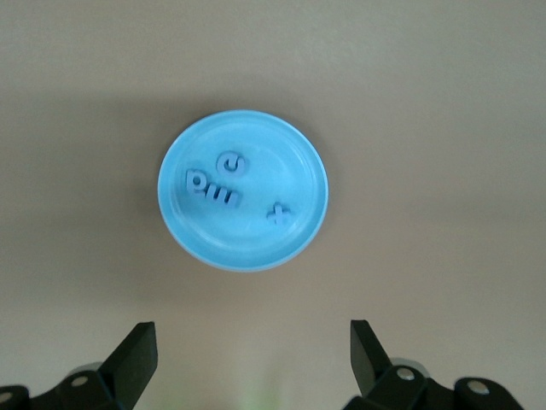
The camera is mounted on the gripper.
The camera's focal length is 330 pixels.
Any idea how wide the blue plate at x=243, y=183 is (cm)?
Looks like 19.6 cm.

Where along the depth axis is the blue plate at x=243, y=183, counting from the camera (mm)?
The depth is 396 mm.

